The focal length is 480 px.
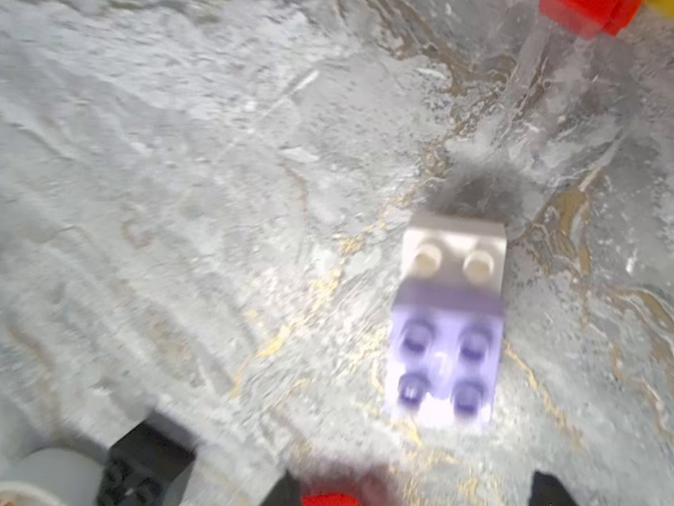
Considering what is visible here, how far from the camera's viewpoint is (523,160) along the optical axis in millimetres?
157

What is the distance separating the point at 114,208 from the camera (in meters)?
0.227

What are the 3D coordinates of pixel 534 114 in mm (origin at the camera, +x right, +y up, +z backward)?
(67, 44, -152)

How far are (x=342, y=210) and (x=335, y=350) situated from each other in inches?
2.17

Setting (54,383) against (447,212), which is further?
(54,383)

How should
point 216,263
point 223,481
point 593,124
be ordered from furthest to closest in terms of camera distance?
point 223,481, point 216,263, point 593,124

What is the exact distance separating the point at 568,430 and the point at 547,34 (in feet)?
0.440

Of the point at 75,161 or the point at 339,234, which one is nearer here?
the point at 339,234

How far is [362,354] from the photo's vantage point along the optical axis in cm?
19.9

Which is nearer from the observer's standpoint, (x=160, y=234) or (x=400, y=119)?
(x=400, y=119)

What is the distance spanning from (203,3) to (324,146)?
6.6 centimetres

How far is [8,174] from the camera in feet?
0.802

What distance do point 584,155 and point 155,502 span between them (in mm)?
225

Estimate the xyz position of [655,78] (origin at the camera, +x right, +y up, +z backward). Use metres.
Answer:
(0.101, 0.051, -0.135)

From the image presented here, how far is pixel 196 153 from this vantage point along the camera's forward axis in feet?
0.672

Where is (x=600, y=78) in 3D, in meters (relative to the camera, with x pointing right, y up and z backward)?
(0.085, 0.053, -0.141)

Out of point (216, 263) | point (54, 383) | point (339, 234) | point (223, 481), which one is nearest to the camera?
point (339, 234)

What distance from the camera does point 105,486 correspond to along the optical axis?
243mm

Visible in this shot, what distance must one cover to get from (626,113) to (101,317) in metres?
0.235

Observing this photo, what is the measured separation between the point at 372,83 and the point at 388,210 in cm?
4.3

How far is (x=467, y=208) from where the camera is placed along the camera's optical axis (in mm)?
168

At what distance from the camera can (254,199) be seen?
0.200m

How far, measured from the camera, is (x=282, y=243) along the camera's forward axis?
0.201m
